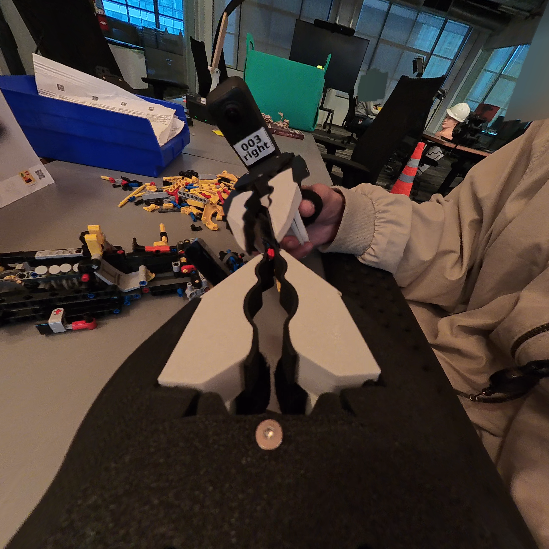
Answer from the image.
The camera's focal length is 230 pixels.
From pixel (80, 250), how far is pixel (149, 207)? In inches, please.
6.8 in.

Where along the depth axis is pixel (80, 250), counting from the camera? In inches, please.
8.3 in.

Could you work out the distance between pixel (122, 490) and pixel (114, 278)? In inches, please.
8.6 in.

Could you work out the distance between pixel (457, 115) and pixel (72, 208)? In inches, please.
145.1 in.

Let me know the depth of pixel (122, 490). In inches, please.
1.7 in.

